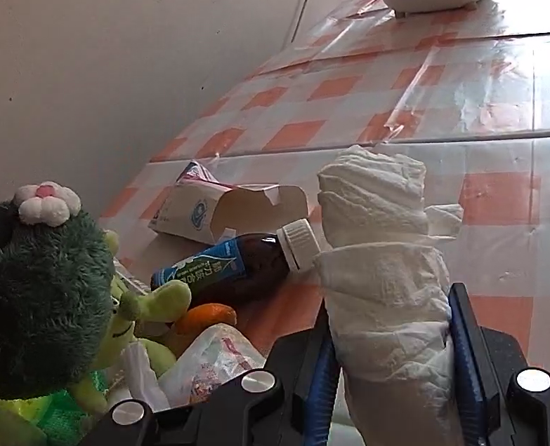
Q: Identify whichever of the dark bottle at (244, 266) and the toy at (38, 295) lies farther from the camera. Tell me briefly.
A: That's the dark bottle.
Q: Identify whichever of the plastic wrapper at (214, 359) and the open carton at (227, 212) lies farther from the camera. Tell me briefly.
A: That's the open carton.
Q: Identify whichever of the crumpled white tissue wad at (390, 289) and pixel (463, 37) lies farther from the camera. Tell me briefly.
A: That's pixel (463, 37).
